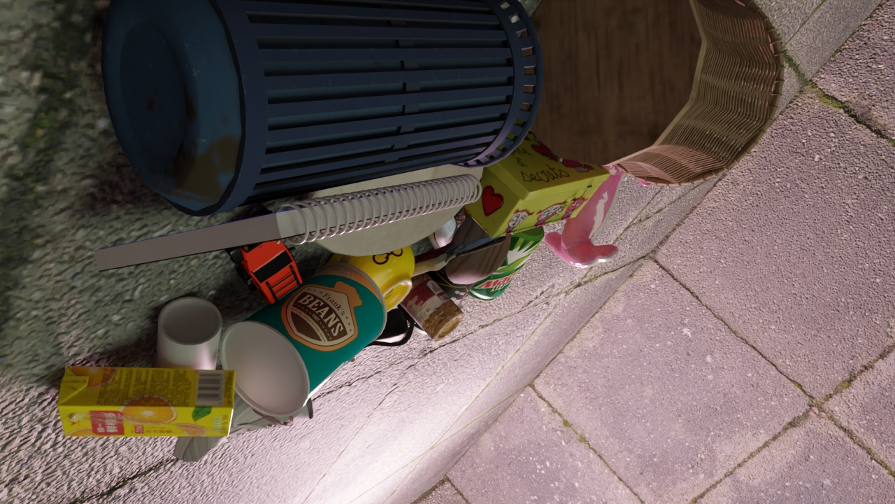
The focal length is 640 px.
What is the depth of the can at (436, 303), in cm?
92.7
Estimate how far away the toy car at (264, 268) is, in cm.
57.3
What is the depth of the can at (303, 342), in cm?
64.6
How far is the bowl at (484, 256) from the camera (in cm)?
83.9
